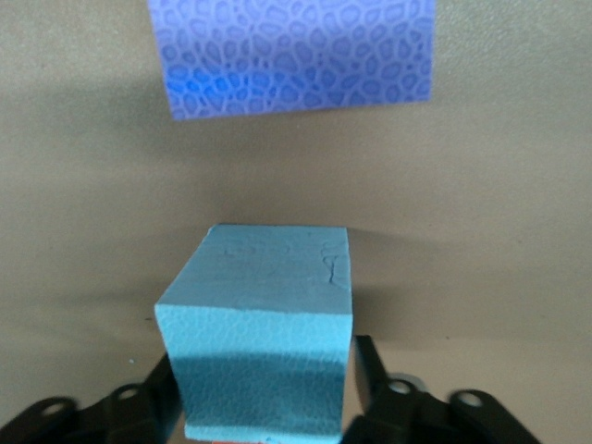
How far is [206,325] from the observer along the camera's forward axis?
4.29 inches

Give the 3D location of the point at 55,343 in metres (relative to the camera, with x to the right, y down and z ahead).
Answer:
(-0.136, 0.067, 0.199)

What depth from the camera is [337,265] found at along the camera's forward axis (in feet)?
0.408

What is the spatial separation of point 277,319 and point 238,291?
0.66 inches

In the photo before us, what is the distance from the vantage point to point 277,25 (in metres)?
0.076

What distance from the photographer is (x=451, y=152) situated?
136 mm

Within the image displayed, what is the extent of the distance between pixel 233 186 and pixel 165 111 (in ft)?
0.129

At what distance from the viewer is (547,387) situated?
0.176 m

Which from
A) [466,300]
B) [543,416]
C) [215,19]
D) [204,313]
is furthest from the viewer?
[543,416]

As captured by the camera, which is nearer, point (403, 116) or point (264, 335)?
point (264, 335)

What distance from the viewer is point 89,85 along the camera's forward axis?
139 mm

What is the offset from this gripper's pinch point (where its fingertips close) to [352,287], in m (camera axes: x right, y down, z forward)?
(0.036, -0.030, 0.001)

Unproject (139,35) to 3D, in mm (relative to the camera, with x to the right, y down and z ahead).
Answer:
(-58, -69, 130)

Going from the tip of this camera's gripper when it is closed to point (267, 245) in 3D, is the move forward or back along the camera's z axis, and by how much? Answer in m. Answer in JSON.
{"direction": "back", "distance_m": 0.024}

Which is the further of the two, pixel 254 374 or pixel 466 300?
pixel 466 300

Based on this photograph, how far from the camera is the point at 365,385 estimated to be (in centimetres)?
12.6

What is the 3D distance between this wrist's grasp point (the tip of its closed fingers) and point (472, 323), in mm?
93

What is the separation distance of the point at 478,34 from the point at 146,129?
0.417ft

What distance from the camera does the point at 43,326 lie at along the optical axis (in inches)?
7.64

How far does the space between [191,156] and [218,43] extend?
0.074 metres

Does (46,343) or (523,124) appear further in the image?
(46,343)

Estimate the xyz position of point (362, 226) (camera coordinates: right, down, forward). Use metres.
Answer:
(0.027, 0.001, 0.152)

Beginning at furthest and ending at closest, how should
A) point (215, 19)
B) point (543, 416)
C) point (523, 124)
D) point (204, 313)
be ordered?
1. point (543, 416)
2. point (523, 124)
3. point (204, 313)
4. point (215, 19)

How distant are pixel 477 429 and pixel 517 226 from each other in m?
0.086

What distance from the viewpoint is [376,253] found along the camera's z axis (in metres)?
0.156

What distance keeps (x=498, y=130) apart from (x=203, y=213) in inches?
4.77

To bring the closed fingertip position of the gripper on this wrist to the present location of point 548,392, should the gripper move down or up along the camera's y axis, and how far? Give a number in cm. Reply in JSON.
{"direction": "down", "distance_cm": 2.5}
